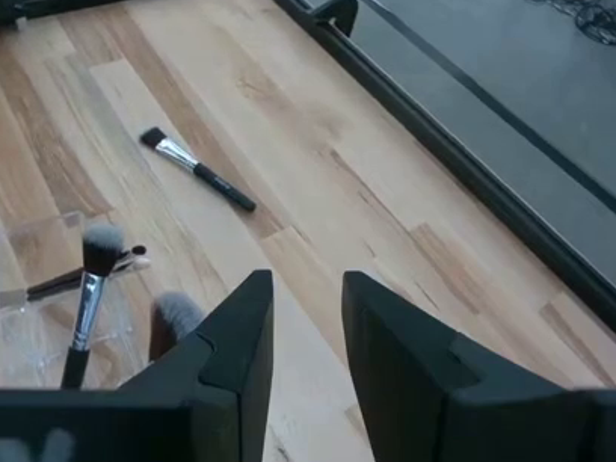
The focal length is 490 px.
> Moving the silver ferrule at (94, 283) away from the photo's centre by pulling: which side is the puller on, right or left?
Left
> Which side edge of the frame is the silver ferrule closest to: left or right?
Left
